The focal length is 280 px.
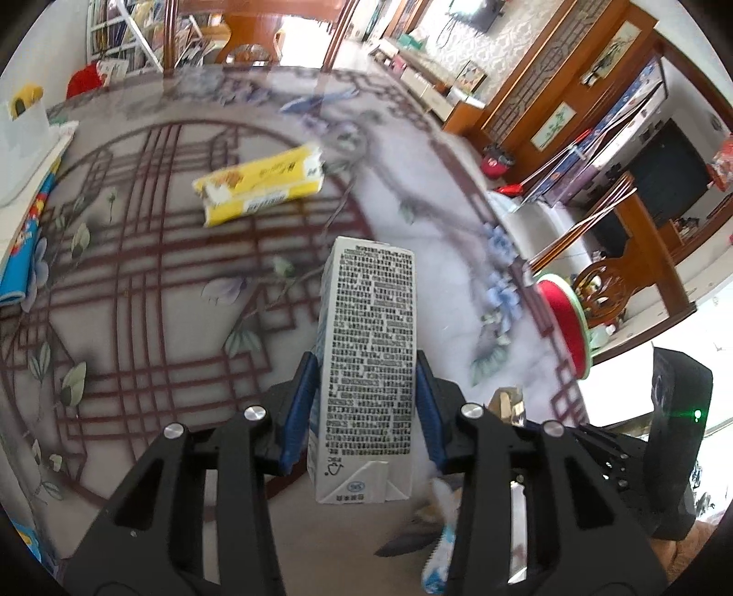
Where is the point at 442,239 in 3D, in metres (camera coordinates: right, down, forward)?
(0.089, -0.056, 0.311)

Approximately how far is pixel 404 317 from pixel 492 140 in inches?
105.23

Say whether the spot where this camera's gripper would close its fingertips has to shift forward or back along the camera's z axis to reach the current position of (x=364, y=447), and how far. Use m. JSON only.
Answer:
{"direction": "back", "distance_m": 0.037}

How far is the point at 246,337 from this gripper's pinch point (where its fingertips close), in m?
0.10

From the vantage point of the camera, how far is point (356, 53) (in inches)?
111.34

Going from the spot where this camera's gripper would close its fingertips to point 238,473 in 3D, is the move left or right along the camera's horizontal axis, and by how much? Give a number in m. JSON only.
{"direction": "left", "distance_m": 0.031}

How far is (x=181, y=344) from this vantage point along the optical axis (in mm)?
170

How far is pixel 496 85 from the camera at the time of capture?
1.93m

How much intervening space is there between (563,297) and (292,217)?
1.960ft

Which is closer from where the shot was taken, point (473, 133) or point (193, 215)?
point (193, 215)

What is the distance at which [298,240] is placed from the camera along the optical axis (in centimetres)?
24.5

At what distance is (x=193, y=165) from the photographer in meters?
0.24

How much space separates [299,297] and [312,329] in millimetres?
28

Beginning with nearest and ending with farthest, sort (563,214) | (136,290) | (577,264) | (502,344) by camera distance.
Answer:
(136,290), (502,344), (577,264), (563,214)

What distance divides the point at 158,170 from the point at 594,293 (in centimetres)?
93.1

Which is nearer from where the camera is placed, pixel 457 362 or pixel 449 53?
pixel 457 362

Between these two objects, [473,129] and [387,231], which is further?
[473,129]

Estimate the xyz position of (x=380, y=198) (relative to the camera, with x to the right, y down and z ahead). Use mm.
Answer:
(17, -100, 307)

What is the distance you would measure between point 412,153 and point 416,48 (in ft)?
11.64

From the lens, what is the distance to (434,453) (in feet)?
0.25

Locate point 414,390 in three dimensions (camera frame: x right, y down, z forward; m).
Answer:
(0.020, 0.041, 0.106)

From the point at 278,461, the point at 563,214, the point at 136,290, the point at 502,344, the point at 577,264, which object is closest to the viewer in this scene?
the point at 278,461

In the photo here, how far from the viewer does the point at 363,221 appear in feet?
0.92

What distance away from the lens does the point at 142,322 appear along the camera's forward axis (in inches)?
6.42

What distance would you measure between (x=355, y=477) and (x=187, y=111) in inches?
17.56

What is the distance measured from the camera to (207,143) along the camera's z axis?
26.4cm

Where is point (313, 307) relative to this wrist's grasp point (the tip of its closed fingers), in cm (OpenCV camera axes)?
(-4.0, -1.9, 9.0)
